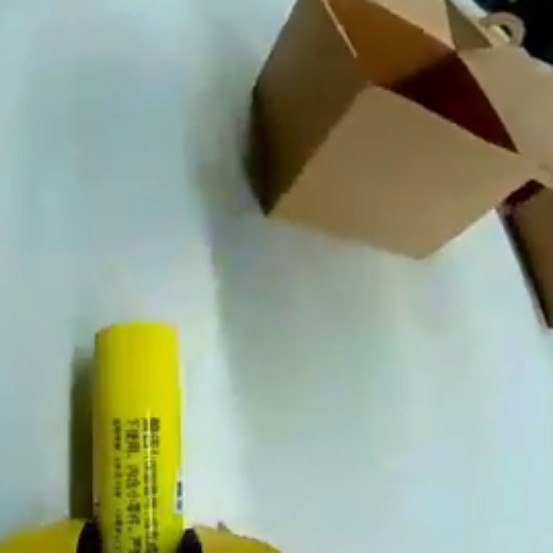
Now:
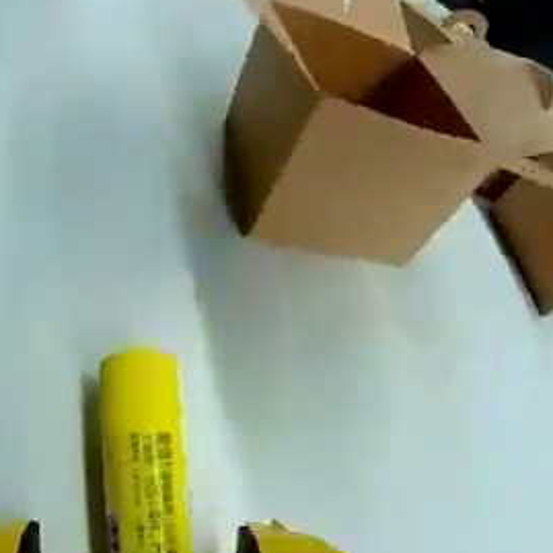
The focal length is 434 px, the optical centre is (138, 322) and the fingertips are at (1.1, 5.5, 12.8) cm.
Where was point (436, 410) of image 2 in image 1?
[441, 414]
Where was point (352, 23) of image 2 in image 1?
[398, 12]
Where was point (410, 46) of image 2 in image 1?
[451, 41]
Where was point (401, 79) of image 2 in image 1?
[439, 74]
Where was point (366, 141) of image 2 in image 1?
[404, 133]
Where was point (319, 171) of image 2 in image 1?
[352, 157]
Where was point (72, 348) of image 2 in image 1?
[74, 316]
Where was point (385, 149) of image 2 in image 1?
[422, 144]
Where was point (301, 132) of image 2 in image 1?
[340, 116]
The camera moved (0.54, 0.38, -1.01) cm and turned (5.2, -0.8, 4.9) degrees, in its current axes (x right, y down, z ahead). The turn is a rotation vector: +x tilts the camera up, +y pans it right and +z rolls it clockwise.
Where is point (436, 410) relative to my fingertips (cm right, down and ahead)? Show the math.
Same point in image 1: (441, 414)
Lens distortion: too large to triangulate
Estimated depth ≈ 16.7 cm
Right of the camera ≈ 14.1 cm
Down from the camera ≈ 4.1 cm
From the fingertips = (right, down, depth) - fingertips = (14.1, 4.1, 16.7) - (1.1, 5.5, 12.8) = (13.0, -1.4, 3.9) cm
Would the fingertips close on that exact spot? no
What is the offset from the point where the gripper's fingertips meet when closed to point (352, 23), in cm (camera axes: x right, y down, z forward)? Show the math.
Same point in image 1: (398, 12)
Lens distortion: too large to triangulate
Estimated depth ≈ 17.1 cm
Right of the camera ≈ 11.5 cm
Down from the camera ≈ -16.1 cm
From the fingertips = (right, down, depth) - fingertips = (11.5, -16.1, 17.1) - (1.1, 5.5, 12.8) = (10.4, -21.6, 4.3) cm
Would the fingertips close on that exact spot? no
